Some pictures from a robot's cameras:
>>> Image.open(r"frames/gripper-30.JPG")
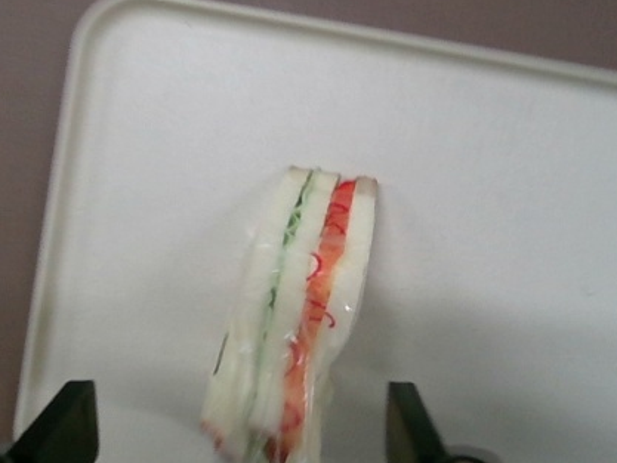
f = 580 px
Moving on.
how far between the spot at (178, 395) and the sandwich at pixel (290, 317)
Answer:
10.8 centimetres.
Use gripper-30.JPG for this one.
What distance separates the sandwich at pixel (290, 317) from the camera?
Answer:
23.3 centimetres.
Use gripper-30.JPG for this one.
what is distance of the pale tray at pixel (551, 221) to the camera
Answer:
29.2 centimetres.
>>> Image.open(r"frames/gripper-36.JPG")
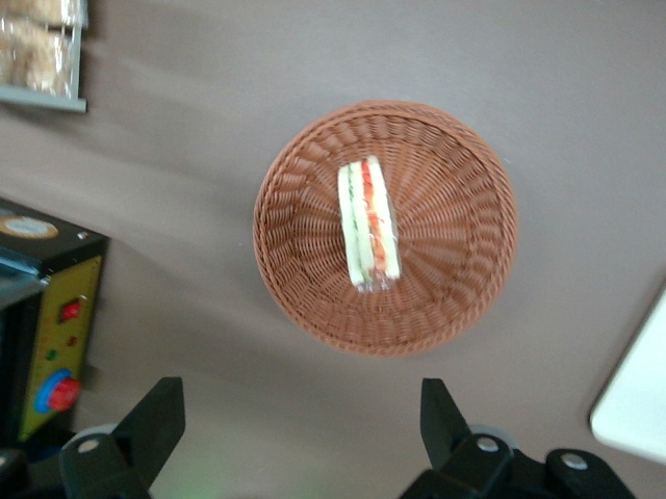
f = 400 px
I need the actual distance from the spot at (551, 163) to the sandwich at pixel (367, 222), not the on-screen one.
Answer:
24.0 centimetres.
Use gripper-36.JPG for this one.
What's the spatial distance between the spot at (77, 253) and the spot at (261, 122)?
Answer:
26.6 centimetres.
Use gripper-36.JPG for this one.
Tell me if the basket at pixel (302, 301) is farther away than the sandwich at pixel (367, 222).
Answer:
Yes.
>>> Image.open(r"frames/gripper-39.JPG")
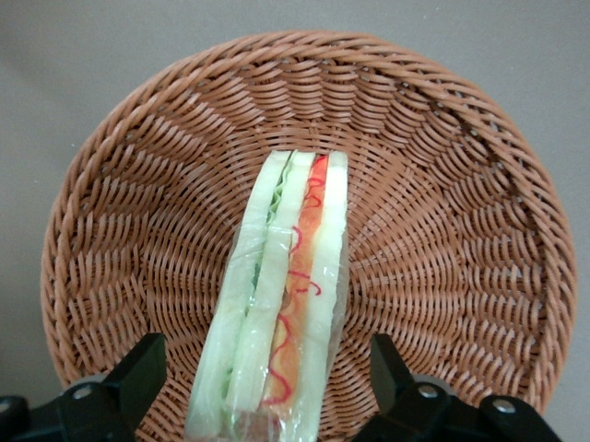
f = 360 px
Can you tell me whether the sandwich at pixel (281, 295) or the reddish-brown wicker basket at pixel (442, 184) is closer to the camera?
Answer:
The sandwich.
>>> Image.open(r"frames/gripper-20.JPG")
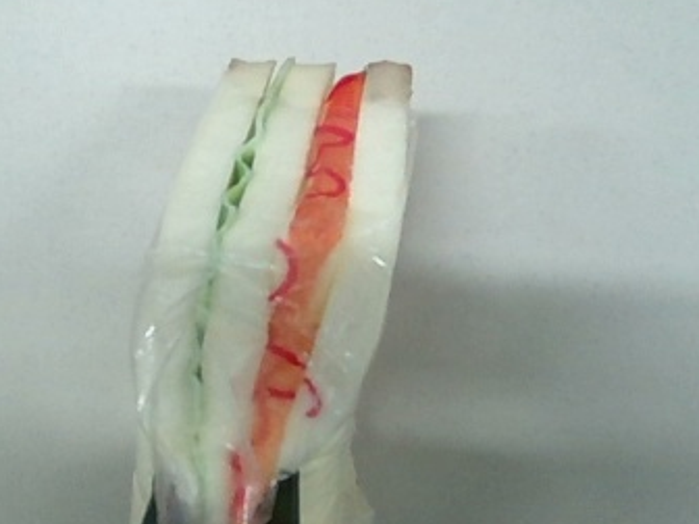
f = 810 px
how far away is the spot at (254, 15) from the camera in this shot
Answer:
23.2 centimetres.
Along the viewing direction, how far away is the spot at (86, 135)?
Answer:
23.6 centimetres.
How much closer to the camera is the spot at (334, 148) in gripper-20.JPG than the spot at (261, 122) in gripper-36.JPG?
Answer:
32.2 centimetres.
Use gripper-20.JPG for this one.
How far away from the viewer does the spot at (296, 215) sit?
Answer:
15.0 centimetres.
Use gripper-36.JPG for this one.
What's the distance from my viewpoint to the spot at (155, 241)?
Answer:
53.1 centimetres.
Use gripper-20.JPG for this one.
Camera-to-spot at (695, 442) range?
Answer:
26.0 centimetres.
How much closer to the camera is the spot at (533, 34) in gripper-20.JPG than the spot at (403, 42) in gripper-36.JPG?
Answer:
21.1 centimetres.
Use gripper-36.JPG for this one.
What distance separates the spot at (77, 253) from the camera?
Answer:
47.0 centimetres.
